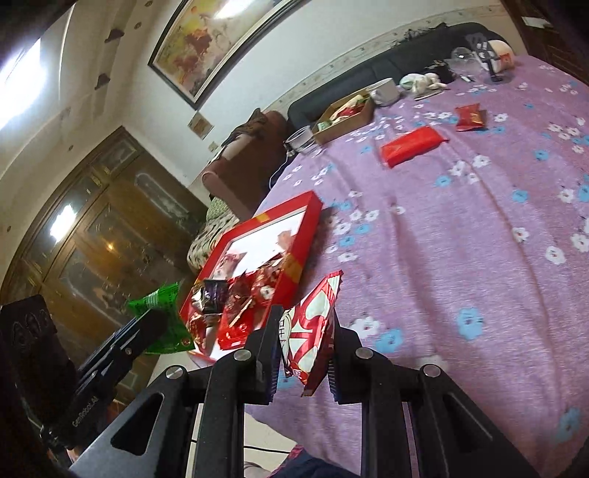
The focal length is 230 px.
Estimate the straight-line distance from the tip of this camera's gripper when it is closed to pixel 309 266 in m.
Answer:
0.148

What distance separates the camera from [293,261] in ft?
0.851

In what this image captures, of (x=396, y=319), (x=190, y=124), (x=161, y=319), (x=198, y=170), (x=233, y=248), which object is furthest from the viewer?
(x=198, y=170)

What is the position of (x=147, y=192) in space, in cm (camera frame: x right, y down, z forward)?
(-190.4, -71.3, 245.2)

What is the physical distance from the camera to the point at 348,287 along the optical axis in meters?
0.215

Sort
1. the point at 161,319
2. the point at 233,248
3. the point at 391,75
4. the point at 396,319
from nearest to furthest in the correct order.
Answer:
the point at 161,319, the point at 396,319, the point at 233,248, the point at 391,75

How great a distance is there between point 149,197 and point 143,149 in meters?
0.772

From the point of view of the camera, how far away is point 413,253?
7.46 inches

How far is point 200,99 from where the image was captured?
1.838m

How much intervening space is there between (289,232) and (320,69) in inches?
66.24

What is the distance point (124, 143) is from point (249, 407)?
3.484 m

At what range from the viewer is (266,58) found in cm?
135.9

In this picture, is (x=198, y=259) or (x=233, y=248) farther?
(x=198, y=259)

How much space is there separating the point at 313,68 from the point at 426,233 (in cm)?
178.6

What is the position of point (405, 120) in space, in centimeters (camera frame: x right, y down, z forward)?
(22.4, -25.3, 36.1)

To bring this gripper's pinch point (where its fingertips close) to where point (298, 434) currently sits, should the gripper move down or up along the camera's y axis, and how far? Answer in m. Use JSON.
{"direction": "down", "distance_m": 0.116}

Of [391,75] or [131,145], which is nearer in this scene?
[391,75]

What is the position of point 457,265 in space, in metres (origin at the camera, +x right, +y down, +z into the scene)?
(0.135, 0.016, 0.152)

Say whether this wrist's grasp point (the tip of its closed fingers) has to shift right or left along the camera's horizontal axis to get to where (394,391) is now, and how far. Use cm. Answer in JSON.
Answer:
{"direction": "right", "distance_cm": 2.8}

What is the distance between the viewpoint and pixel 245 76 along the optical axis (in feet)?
5.060

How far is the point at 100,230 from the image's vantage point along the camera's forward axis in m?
1.939

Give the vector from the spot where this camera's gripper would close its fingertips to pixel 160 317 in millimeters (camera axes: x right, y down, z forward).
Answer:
(-92, 12, 1)

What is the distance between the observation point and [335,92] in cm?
127.5

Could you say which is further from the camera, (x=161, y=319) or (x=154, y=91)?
(x=154, y=91)

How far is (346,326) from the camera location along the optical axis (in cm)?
18.7

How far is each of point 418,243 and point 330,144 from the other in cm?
42.4

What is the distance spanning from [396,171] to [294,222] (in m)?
0.178
